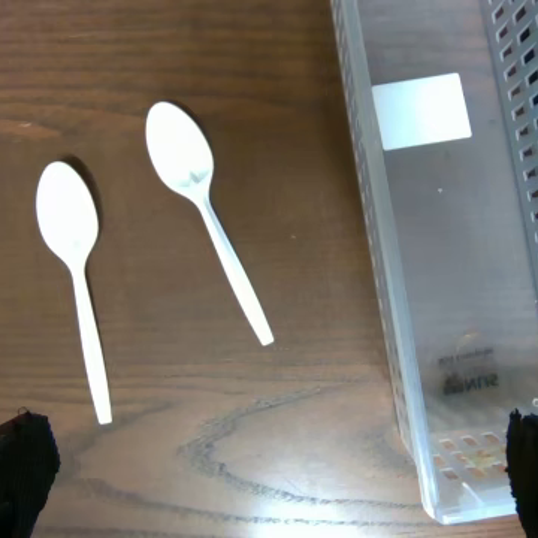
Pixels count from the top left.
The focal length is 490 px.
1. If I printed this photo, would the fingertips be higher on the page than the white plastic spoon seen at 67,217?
No.
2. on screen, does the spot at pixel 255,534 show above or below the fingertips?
Below.
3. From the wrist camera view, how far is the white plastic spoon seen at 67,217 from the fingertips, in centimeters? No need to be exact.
Approximately 26 cm.
